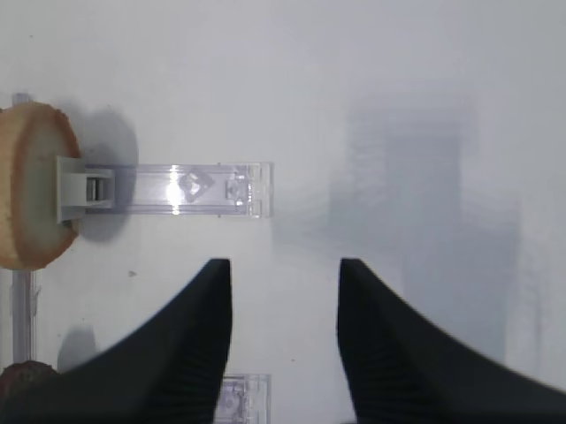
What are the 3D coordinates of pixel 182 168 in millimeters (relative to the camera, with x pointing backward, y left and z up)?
(-296, 71, 21)

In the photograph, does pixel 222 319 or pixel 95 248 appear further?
pixel 95 248

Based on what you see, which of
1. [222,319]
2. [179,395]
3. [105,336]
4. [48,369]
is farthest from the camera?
[105,336]

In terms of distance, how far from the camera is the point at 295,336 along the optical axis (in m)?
0.30

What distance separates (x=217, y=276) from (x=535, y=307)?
27.4 cm

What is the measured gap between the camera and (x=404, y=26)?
0.29 metres

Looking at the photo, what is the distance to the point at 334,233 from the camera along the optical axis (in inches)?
11.69

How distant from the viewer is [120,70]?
29.4 centimetres

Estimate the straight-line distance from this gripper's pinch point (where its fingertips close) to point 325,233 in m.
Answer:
0.18

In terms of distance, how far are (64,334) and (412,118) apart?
283 mm

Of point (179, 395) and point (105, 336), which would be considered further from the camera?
point (105, 336)

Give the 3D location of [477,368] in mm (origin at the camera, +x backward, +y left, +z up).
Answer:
(-67, -29, -26)

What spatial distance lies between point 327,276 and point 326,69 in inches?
5.55

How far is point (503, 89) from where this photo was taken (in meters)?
0.29

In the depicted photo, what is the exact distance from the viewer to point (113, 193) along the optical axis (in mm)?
296

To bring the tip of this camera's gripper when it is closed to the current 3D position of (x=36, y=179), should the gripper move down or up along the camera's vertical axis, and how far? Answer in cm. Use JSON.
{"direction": "up", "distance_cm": 3.5}

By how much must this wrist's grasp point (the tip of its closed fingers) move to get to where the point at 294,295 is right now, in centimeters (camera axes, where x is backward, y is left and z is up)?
(-17.7, -0.7, -4.2)

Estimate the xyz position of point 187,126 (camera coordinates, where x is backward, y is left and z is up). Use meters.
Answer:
(-0.295, 0.067, 0.049)

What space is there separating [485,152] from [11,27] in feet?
1.09

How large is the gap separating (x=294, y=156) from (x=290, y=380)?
0.16 metres

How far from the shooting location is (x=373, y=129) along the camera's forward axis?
293 mm

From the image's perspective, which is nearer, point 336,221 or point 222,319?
point 222,319

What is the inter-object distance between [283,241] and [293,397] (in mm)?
109

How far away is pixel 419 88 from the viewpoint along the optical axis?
0.953ft

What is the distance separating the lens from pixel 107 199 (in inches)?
11.34

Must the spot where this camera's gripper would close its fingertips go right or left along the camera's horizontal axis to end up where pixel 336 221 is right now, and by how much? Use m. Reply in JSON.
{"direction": "right", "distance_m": 0.035}

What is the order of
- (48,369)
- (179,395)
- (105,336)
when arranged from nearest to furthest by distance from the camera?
1. (179,395)
2. (48,369)
3. (105,336)
